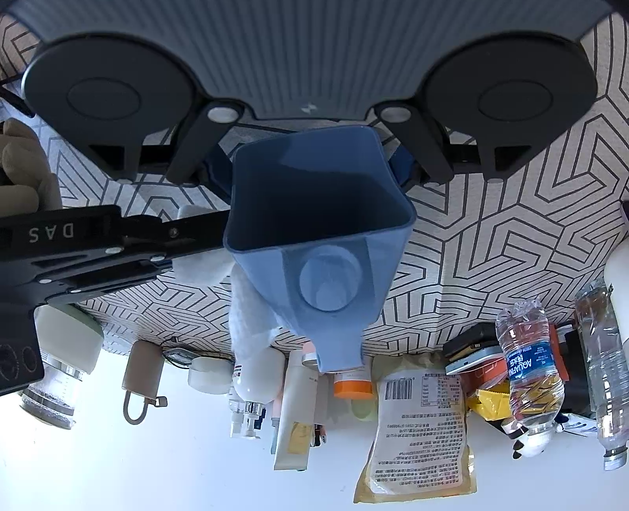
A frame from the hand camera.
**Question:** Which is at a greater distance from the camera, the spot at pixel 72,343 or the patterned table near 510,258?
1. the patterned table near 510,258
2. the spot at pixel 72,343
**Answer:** 2

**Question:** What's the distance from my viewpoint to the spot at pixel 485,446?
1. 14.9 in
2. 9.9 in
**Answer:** 1

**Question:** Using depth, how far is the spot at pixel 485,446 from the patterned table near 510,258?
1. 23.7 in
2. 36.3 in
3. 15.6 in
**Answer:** 3

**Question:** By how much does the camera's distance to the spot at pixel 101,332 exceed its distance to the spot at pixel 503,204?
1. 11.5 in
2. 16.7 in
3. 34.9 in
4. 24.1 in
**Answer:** 1

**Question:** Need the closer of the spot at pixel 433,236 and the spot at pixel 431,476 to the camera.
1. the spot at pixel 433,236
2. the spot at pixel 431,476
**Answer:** 1

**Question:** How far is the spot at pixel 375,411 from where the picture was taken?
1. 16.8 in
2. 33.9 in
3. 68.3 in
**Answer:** 1

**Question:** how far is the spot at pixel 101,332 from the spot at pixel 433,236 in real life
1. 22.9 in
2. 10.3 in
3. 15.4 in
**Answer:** 1

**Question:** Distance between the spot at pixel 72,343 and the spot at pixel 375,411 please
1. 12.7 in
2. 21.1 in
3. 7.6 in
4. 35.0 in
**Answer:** 2

